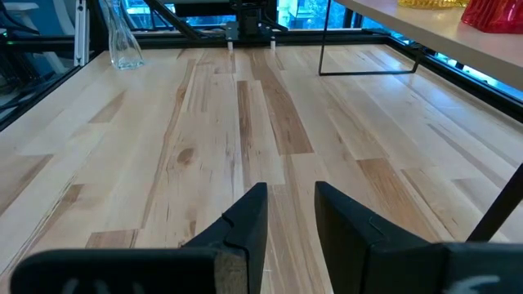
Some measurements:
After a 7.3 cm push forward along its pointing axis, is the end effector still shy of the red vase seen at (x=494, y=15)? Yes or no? yes
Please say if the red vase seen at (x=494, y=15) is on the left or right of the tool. right
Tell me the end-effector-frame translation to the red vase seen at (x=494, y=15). right by 17.1 cm, up by 8.0 cm and forward by 13.8 cm
